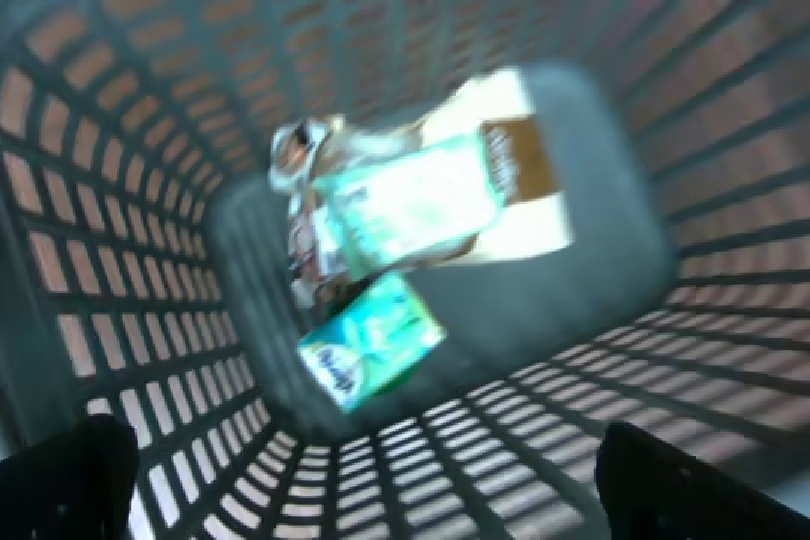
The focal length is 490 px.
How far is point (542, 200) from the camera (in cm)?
39.6
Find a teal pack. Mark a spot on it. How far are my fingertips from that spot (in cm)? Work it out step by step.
Where the fingertips would meet: at (357, 444), depth ≈ 9.5 cm
Teal pack: at (375, 339), depth ≈ 28.5 cm
Ahead = object depth − fingertip depth = 28.5 − 9.5 = 19.0 cm
Right of the fingertips ≈ 0.9 cm
Down from the fingertips ≈ 0.6 cm
Total distance = √(ahead² + right² + down²) = √(19.0² + 0.9² + 0.6²) = 19.0 cm
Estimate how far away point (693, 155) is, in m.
0.347
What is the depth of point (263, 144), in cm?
36.9
